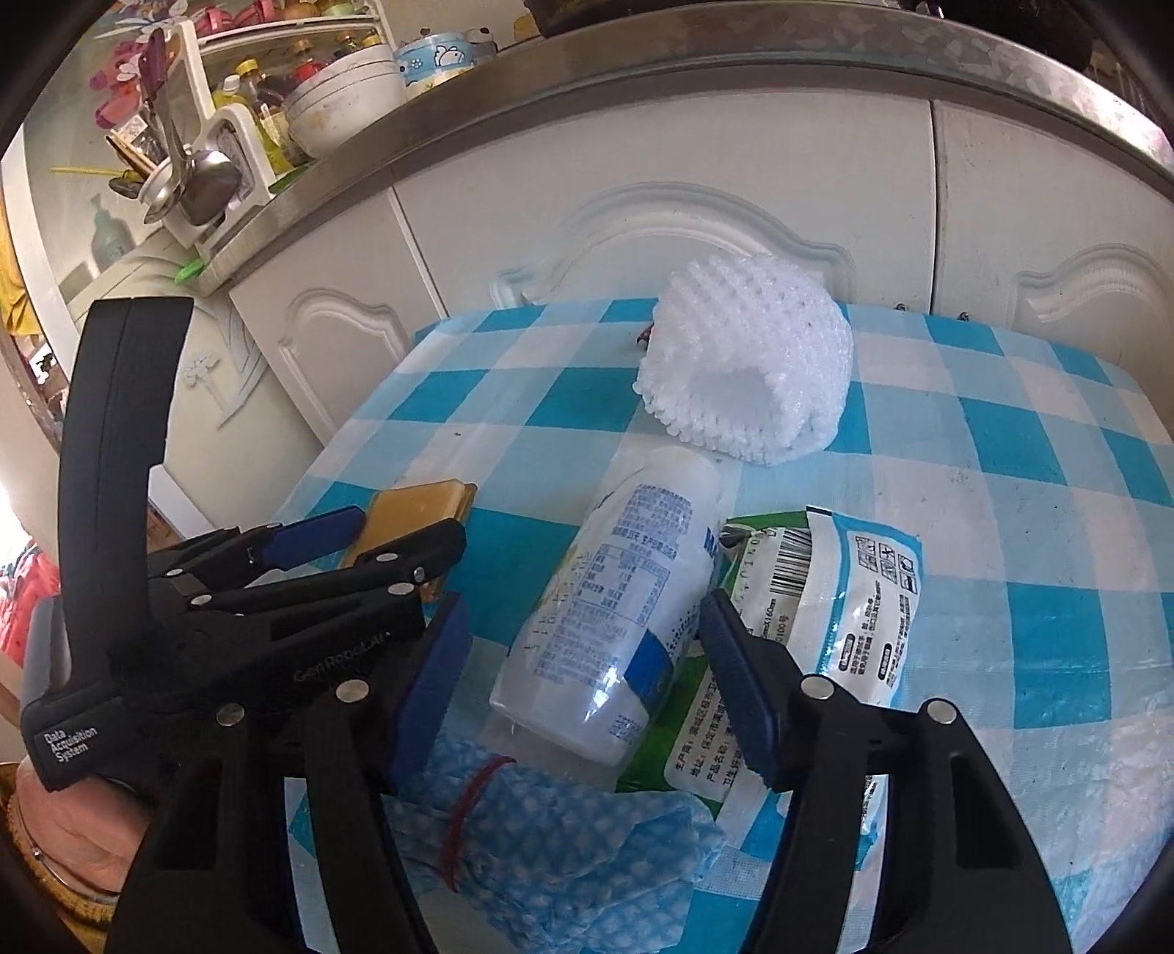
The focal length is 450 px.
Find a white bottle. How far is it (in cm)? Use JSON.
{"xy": [585, 677], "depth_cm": 9.5}
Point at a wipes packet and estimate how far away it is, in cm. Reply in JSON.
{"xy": [825, 584], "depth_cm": 11.1}
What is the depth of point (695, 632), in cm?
11.9
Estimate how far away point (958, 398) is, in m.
0.173
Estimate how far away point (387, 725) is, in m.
0.063
